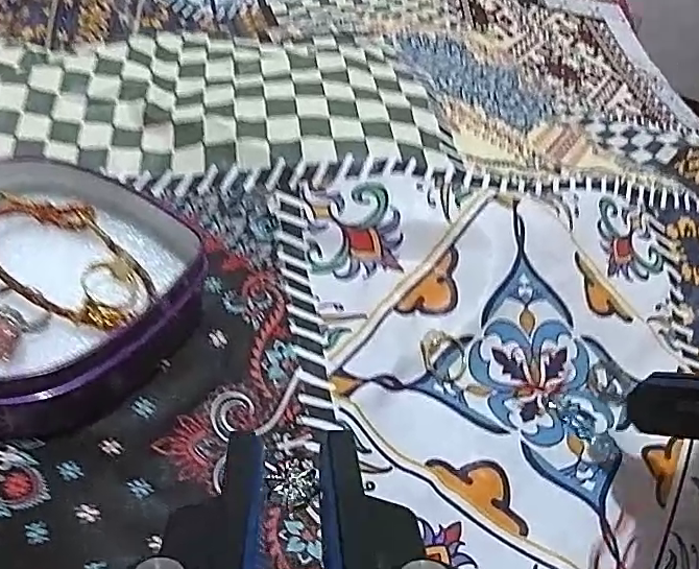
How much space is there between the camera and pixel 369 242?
27.0cm

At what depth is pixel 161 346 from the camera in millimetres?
206

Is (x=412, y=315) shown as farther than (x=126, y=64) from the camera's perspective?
No

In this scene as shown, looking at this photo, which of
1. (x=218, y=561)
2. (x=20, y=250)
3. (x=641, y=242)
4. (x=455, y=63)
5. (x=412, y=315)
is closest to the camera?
(x=218, y=561)

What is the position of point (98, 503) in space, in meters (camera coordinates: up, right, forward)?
(-0.064, -0.072, 0.169)

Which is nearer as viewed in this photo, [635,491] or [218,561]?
[218,561]

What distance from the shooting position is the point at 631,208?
31.9 cm

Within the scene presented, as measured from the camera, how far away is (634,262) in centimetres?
30.4

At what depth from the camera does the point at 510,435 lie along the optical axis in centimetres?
22.8

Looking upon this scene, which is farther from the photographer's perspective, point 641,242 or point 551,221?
point 641,242

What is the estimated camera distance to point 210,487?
0.186 meters

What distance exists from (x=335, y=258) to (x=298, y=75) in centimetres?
10.9

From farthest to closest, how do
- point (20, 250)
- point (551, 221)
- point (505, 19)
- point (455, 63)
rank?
point (505, 19) → point (455, 63) → point (551, 221) → point (20, 250)

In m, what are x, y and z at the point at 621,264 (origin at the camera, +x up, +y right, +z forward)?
(0.010, 0.136, 0.301)

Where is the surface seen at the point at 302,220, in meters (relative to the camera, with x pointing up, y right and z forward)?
(0.027, -0.020, 0.270)

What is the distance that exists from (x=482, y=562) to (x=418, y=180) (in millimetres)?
164

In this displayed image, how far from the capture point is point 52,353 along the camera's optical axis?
0.582 ft

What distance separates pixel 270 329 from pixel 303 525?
0.251 feet

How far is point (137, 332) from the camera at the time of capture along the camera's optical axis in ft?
0.614

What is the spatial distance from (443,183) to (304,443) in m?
0.139

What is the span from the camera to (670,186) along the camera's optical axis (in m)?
0.342

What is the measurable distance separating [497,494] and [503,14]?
23.34 inches
